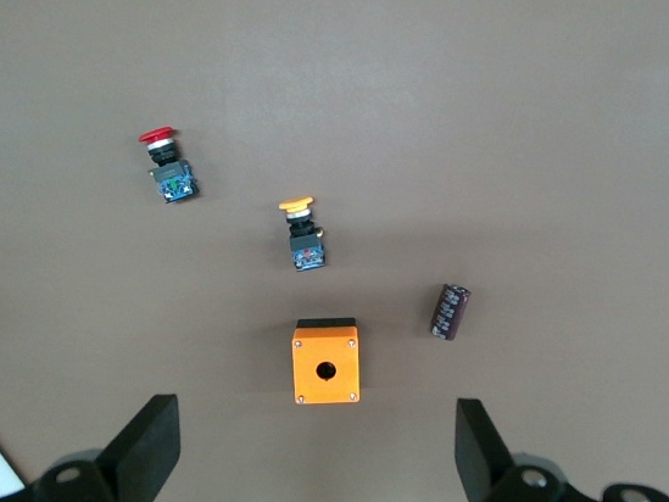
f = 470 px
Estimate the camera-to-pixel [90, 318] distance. 580 mm or so.
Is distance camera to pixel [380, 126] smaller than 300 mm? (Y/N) N.
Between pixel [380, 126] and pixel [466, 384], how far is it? About 336 mm, straight-line.
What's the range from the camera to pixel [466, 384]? Its depth is about 592 mm.
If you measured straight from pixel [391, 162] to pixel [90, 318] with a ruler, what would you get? Looks like 405 mm.
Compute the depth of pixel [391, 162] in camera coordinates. Pixel [391, 162] sits about 535 mm away.
